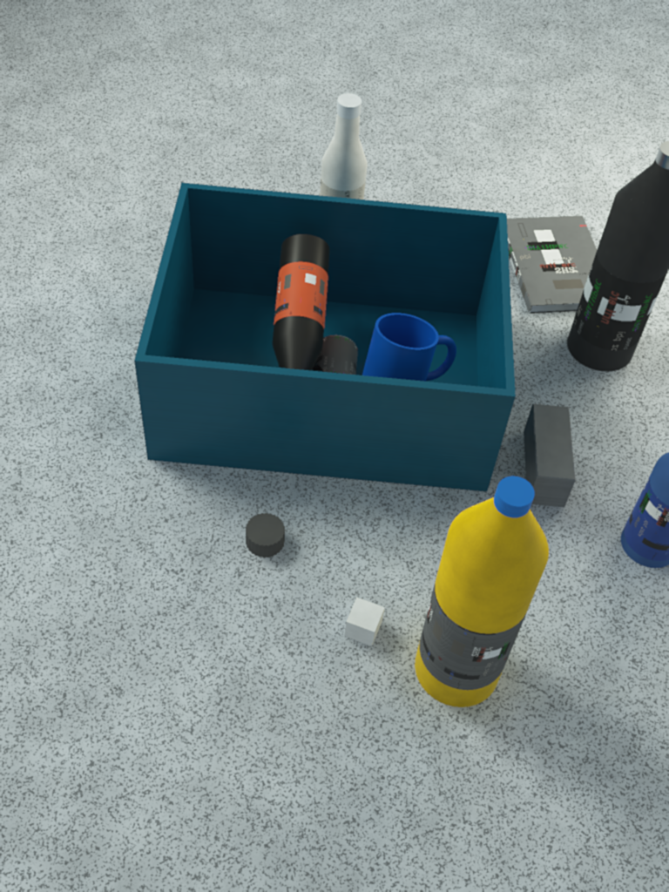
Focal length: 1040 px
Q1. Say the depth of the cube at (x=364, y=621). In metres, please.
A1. 1.07

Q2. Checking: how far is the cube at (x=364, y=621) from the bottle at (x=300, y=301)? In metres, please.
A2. 0.39

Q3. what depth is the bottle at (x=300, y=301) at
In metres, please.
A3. 1.22

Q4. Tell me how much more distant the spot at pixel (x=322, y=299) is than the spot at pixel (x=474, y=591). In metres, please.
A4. 0.36

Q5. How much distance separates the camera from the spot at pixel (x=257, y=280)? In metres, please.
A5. 1.38

